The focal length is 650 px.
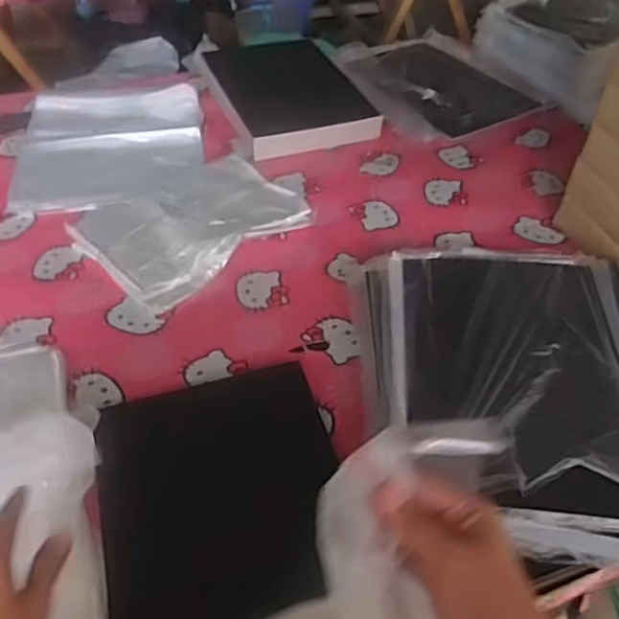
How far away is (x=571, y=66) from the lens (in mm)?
1292

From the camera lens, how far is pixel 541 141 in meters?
1.285

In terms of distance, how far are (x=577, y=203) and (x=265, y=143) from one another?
1.806 feet

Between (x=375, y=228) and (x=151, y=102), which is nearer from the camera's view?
(x=375, y=228)

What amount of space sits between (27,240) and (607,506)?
89.2 cm

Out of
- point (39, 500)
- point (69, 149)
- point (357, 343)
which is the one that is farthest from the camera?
point (69, 149)

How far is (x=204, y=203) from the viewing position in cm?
105.3

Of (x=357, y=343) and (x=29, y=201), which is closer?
(x=357, y=343)

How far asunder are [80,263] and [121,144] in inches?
13.88

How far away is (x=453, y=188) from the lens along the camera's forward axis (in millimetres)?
1162

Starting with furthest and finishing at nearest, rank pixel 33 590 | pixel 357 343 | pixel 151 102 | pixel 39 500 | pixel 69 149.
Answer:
pixel 151 102
pixel 69 149
pixel 357 343
pixel 39 500
pixel 33 590

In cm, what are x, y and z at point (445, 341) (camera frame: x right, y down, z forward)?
(16.6, 3.9, 79.2)

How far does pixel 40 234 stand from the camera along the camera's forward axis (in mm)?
1037

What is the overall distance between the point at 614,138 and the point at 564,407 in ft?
1.422

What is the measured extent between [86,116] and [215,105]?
26.2 centimetres

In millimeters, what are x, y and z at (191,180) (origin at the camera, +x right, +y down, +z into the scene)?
(-203, -222, 1114)

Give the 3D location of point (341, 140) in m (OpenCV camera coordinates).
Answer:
(0.059, -0.309, 1.184)

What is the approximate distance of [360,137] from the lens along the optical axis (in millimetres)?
1205

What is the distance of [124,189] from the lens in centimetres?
111.3

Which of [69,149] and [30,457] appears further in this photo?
[69,149]

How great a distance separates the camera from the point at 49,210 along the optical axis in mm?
1083

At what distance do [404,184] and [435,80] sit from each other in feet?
1.282

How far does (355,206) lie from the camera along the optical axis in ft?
3.649
